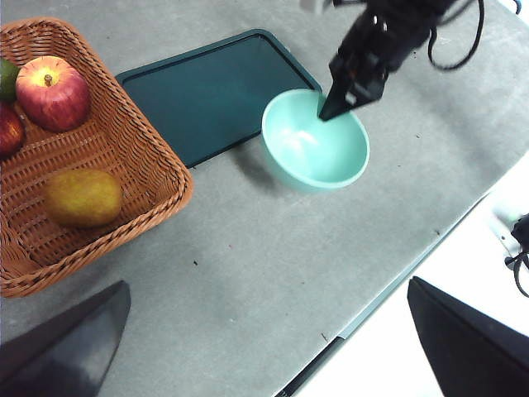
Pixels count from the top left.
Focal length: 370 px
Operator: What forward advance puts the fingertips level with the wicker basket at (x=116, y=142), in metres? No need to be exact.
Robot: 0.32 metres
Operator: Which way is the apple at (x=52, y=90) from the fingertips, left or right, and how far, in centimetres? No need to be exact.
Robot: left by 22 centimetres
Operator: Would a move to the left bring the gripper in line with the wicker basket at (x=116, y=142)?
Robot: yes
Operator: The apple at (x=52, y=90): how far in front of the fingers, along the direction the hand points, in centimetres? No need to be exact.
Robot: 29 centimetres
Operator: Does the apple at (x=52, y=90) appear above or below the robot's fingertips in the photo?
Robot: above
